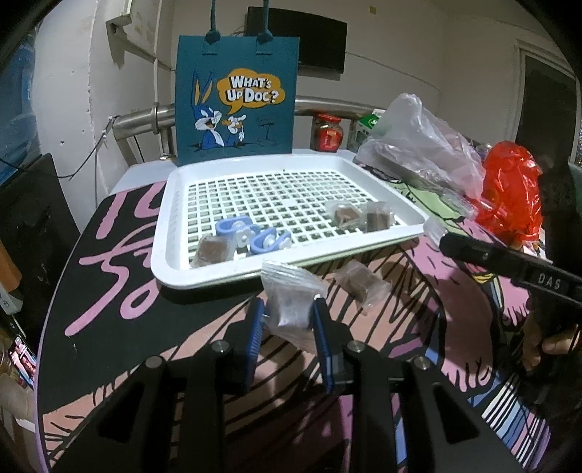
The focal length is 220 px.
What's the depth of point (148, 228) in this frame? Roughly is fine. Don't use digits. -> Twenty-five centimetres
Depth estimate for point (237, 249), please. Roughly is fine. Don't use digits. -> Twenty-one centimetres
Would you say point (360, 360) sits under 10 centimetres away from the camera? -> Yes
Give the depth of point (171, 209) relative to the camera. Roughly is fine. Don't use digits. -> Twenty-two centimetres
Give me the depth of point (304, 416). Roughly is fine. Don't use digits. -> Eleven centimetres
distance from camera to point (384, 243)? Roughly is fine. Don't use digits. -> Twenty-one centimetres
